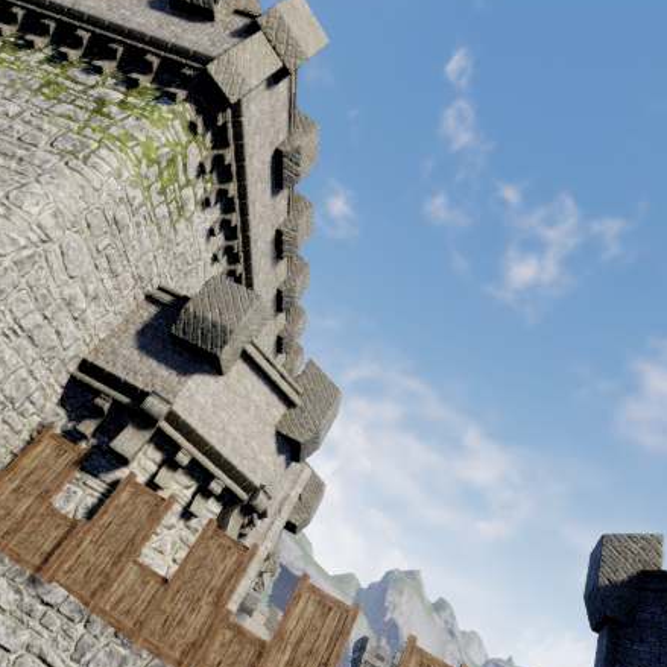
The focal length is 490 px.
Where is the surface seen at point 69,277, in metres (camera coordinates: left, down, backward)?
(5.05, -1.09, -9.23)

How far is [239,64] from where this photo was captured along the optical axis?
423 inches

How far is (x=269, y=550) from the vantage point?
53.2ft

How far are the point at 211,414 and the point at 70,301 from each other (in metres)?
3.70

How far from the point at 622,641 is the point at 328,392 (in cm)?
825

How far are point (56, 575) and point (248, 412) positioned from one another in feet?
15.5

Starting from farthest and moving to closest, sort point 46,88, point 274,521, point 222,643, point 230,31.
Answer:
point 274,521, point 230,31, point 46,88, point 222,643

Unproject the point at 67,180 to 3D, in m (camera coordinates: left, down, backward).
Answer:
(4.81, -2.78, -8.70)

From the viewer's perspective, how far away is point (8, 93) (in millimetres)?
10004

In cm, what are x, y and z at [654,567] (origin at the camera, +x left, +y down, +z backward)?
(-716, 522, -1102)

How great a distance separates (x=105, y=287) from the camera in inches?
405

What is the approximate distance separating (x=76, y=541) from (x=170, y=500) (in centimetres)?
170

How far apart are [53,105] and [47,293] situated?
4.10 metres

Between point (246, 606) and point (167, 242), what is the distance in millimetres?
51382

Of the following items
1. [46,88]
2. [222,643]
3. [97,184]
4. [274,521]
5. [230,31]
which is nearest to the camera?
[222,643]

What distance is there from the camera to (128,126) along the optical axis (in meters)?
9.70

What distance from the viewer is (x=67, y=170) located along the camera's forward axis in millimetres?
8777

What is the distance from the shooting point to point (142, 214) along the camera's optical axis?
1036cm

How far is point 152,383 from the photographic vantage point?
34.4 ft

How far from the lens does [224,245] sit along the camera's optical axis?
1401 centimetres

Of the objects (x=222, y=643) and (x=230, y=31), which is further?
(x=230, y=31)

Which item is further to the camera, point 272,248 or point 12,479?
point 272,248

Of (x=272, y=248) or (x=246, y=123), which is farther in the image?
(x=272, y=248)
